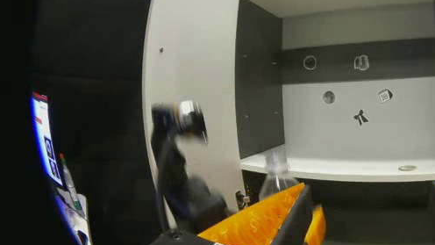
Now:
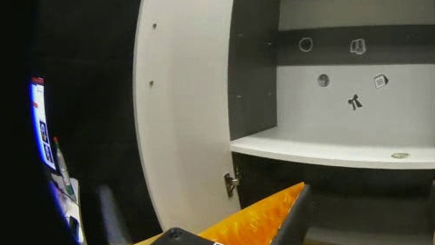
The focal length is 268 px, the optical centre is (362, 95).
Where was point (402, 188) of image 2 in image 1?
[411, 199]
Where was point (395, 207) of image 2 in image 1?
[405, 218]
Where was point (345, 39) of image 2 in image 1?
[348, 55]
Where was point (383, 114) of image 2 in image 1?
[389, 128]
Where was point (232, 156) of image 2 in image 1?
[243, 174]
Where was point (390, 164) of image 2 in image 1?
[398, 177]
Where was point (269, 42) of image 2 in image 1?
[274, 61]
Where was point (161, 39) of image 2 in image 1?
[169, 62]
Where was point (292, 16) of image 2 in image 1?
[295, 35]
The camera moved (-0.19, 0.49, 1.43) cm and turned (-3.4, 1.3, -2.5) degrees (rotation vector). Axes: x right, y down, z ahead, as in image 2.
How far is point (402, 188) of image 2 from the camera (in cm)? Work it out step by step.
Same point in image 1: (411, 199)
Lens distortion: too large to triangulate
Depth by eye ≈ 70.9 cm
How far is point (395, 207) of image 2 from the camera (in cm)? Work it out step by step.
Same point in image 1: (405, 218)
Lens distortion: too large to triangulate
Depth by eye ≈ 64.0 cm
